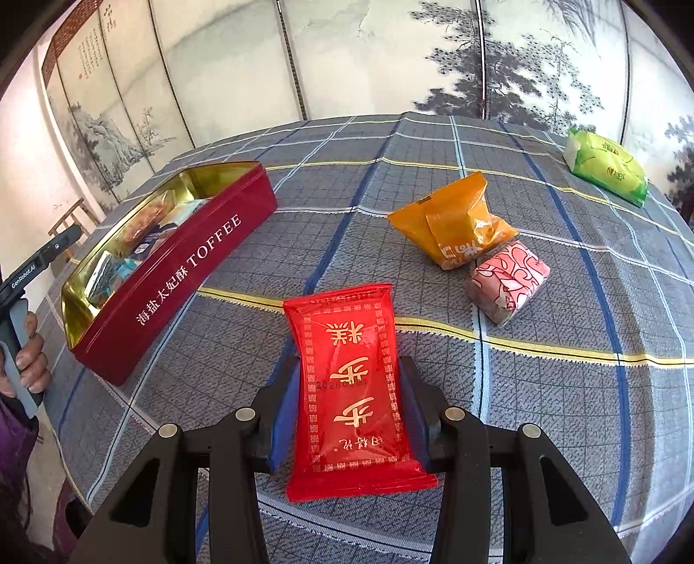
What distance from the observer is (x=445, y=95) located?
0.50 m

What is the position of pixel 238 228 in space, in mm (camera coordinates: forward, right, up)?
(218, -97, 58)

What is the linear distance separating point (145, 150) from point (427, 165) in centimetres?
141.4

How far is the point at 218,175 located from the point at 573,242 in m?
0.38

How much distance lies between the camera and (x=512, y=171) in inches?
9.88

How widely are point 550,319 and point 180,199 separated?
422mm

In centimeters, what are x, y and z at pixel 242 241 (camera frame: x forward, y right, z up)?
(22.6, -9.6, 4.8)

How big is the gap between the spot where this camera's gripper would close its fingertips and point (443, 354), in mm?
48

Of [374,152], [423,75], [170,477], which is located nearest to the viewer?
[170,477]

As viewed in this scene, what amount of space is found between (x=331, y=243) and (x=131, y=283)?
15.4cm

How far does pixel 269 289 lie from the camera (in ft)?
0.59

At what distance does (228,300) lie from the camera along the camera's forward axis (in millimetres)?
180

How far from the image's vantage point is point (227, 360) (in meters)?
0.15

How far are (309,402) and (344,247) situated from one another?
121 mm

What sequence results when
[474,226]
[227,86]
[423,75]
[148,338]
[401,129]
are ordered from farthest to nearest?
1. [227,86]
2. [423,75]
3. [401,129]
4. [148,338]
5. [474,226]

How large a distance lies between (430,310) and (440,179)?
168 mm

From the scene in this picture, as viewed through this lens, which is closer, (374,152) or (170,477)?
(170,477)

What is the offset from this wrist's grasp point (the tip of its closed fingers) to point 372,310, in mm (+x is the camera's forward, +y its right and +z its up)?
(4, 11, 28)

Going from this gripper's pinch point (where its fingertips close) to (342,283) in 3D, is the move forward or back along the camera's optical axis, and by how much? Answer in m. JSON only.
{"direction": "forward", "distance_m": 0.043}

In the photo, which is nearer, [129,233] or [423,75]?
[129,233]

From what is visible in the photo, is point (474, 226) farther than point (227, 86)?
No

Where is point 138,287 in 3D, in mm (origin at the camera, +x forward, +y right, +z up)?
(146, -148, 5)

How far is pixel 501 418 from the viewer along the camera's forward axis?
102 mm

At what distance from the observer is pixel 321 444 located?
0.10 metres

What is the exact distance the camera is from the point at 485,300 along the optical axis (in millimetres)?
133

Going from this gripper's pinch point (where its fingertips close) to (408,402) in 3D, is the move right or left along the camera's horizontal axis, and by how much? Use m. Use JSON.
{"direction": "right", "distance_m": 0.021}

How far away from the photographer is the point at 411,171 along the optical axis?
265 millimetres
